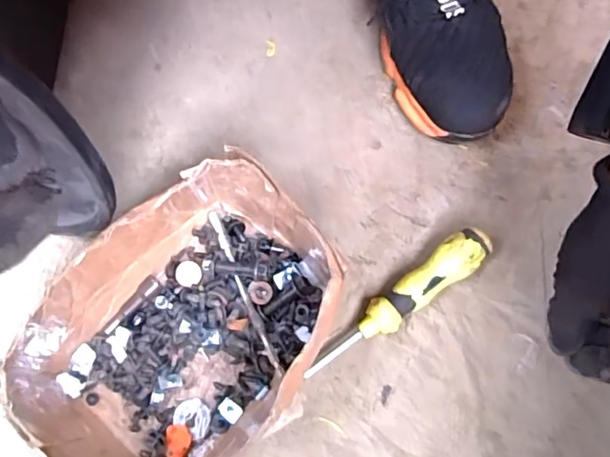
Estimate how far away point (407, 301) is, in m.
0.392
